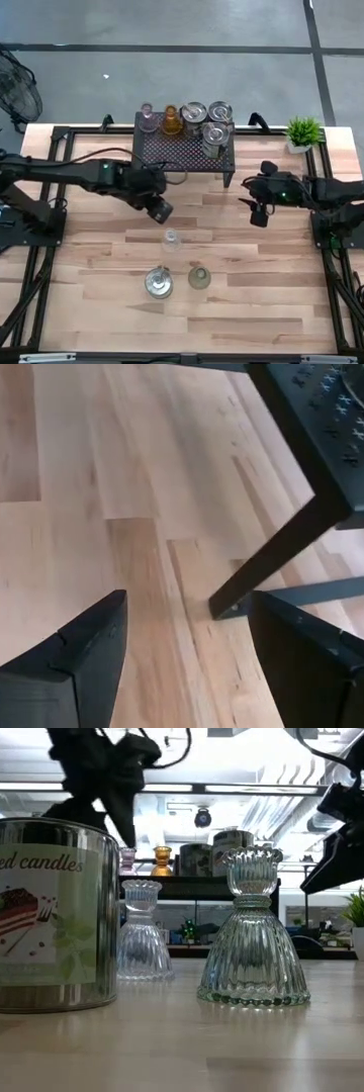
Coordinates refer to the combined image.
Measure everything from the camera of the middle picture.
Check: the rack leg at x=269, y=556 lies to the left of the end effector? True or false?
false
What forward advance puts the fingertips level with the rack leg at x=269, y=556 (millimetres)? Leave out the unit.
53
